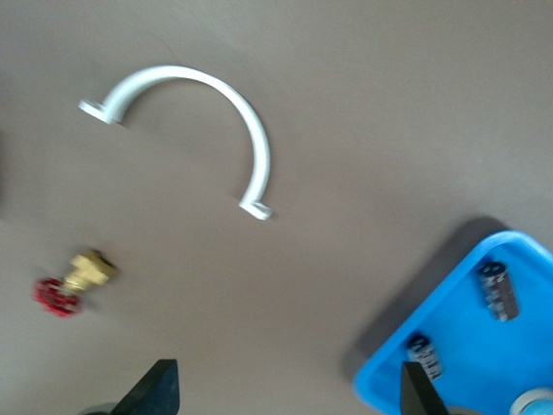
Q: On a round trip from its current spot to the black capacitor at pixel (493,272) and back, does the gripper's return leg head left in the camera view?
a) no b) yes
A: b
Q: Pulling the black capacitor to centre it in the picture: is the leading edge its right or left side?
a) left b) right
A: a
Q: Nudging the blue tray at pixel (493,360) so it sits further from the image's vertical centre line means moving it which way, right or left?
a) left b) right
A: b
